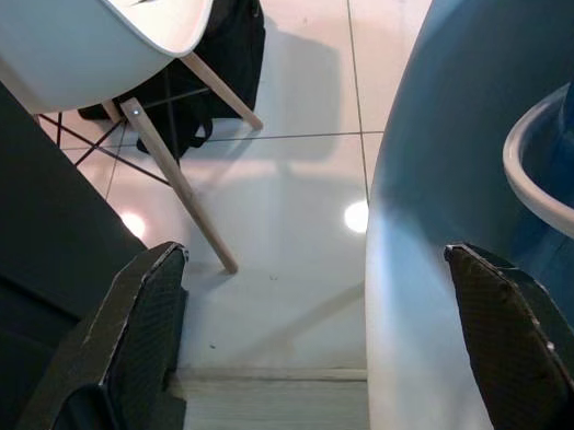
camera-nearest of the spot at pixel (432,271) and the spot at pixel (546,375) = the spot at pixel (546,375)
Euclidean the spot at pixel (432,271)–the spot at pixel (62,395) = 0.41 metres
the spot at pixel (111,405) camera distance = 0.07 metres
